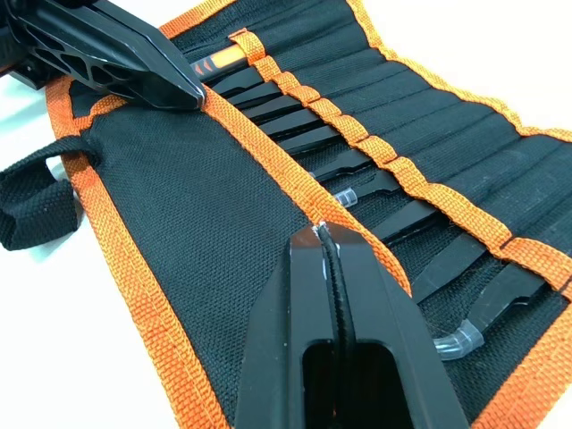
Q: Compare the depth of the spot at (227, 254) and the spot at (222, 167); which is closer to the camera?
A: The spot at (227, 254).
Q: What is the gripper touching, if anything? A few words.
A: The orange edge of the black fabric
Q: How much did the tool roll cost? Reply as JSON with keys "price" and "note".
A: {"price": null, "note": "The photo can't show what it cost."}
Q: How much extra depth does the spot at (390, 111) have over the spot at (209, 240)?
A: 1.3 in.
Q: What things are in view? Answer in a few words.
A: A black and orange tool roll, dark tools in its slots, gripper fingers, a white surface
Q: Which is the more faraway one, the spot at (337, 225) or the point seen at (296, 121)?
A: The point seen at (296, 121).
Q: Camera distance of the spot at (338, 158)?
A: 5.2 in.
